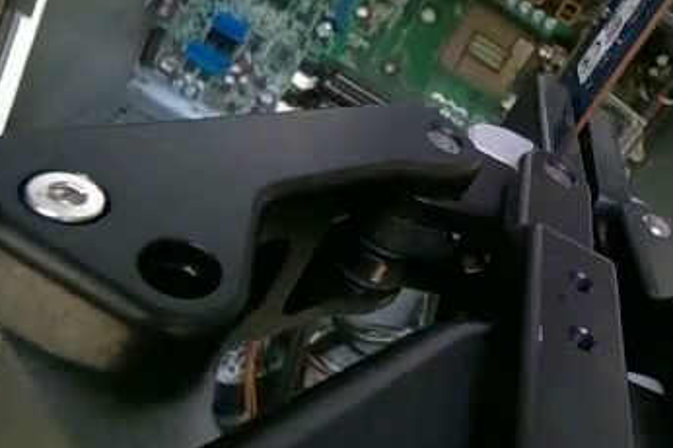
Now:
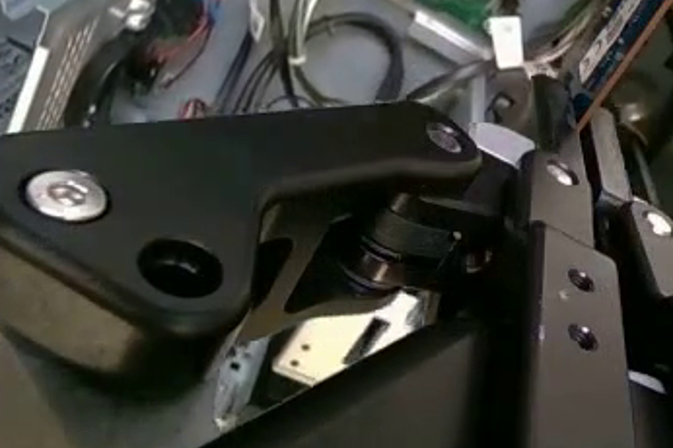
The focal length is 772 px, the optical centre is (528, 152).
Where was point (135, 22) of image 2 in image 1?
hidden
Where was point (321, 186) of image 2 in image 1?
on the gripper
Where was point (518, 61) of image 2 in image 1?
hidden
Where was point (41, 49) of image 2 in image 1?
hidden
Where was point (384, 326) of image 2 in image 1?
out of view
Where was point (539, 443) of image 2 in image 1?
on the gripper
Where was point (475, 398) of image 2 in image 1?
on the gripper
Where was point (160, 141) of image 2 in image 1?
on the gripper
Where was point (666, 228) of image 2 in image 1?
on the gripper
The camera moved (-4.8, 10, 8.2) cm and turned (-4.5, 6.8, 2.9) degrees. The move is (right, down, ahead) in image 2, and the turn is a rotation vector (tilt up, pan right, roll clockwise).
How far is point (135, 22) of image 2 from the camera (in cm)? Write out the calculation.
Same point in image 1: hidden, so can't triangulate
Estimated depth ≈ 31.2 cm
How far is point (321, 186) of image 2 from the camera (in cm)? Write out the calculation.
Same point in image 1: it moves with the camera, so can't triangulate
Estimated depth ≈ 8.8 cm
